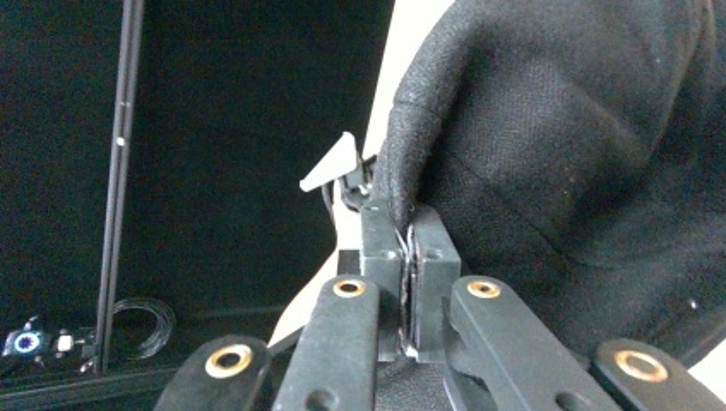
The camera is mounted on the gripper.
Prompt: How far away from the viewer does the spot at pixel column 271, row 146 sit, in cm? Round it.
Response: Somewhere near 121 centimeters.

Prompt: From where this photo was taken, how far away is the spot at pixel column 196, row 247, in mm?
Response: 1221 millimeters, roughly.

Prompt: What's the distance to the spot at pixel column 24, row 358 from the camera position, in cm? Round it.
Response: I'd say 103 centimeters.

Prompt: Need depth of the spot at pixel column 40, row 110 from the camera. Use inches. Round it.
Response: Depth: 36 inches.

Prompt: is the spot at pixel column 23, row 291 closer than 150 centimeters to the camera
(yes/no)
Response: Yes.

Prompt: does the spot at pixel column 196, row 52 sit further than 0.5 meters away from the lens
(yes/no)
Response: Yes.

